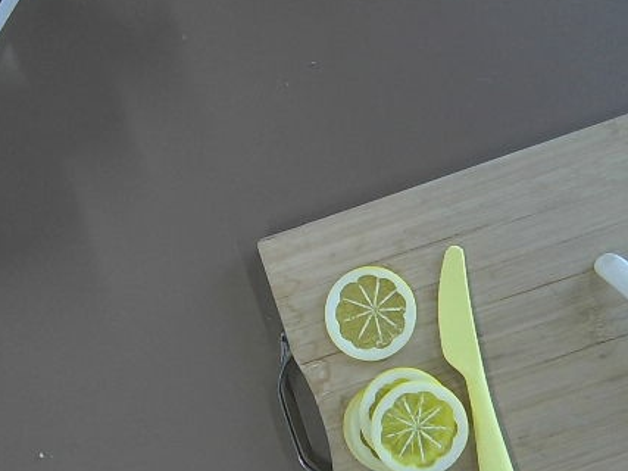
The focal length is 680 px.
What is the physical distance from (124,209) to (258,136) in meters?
0.105

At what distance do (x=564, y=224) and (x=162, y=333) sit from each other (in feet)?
0.898

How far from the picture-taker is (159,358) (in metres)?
0.458

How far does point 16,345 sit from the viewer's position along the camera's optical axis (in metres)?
0.463

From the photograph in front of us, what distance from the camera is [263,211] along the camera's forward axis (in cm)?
46.6

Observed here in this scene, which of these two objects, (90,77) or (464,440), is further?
(90,77)

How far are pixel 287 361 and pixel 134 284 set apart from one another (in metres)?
0.117

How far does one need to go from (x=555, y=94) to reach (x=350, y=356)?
0.727 ft

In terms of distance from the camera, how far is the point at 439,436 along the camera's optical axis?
0.415 metres

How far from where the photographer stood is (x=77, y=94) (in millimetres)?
481

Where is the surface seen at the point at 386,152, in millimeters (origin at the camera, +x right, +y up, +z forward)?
(49, 56, 467)

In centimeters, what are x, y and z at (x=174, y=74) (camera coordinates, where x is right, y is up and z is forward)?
(-9.7, 11.2, 48.0)

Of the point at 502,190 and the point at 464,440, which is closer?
the point at 464,440

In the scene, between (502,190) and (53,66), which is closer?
(502,190)

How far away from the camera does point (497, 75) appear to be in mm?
468

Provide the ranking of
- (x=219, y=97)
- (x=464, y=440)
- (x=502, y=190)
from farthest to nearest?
(x=219, y=97)
(x=502, y=190)
(x=464, y=440)

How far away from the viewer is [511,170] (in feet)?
1.473

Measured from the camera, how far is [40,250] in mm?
470

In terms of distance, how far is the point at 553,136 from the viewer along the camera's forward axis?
0.462 m

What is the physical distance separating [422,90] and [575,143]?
4.14 inches

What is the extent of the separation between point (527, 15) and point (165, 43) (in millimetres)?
249

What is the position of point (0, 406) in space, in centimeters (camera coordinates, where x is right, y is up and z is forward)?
(-21.4, -11.7, 45.9)

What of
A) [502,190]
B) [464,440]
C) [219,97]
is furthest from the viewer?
[219,97]
